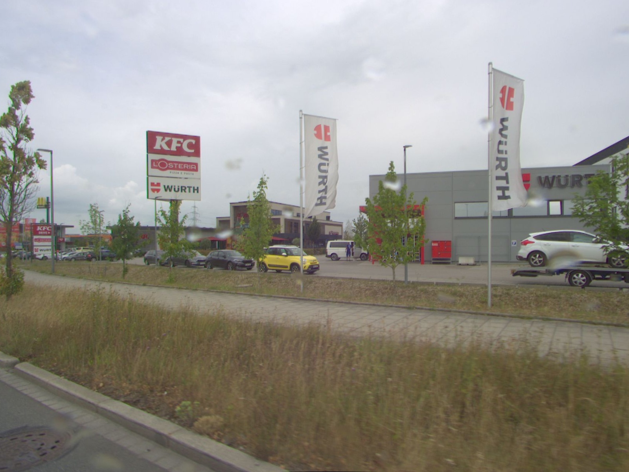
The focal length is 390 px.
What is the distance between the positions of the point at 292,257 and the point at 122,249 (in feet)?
39.6

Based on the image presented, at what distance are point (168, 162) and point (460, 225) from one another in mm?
50759

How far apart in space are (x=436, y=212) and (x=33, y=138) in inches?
979

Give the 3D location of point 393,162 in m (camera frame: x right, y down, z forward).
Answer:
(2.88, -2.56, 14.00)

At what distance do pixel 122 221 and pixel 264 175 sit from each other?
1487 cm

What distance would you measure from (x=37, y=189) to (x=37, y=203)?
0.37m

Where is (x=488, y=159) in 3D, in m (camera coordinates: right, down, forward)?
(5.07, -2.14, 11.11)

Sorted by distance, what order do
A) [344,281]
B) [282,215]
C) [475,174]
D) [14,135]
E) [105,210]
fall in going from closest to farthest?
[14,135] → [344,281] → [475,174] → [105,210] → [282,215]

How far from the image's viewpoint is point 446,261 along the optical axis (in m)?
27.9

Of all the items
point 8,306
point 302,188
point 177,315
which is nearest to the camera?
point 177,315

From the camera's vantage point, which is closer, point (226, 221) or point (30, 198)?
point (30, 198)

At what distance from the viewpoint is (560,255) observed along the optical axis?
1470cm

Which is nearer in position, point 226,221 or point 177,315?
point 177,315

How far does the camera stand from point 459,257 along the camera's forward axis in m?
27.2

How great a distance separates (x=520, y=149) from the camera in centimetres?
1168

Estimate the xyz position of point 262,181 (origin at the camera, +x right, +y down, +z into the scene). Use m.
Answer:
(-2.35, -2.37, 17.65)

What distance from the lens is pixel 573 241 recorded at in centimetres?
1472

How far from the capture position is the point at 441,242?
28.1 m

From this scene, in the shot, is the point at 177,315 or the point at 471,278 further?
the point at 471,278

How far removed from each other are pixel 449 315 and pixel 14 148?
1133 centimetres

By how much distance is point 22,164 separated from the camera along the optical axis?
998 cm

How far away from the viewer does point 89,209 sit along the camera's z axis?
32.2 m

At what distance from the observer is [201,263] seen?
3154 cm
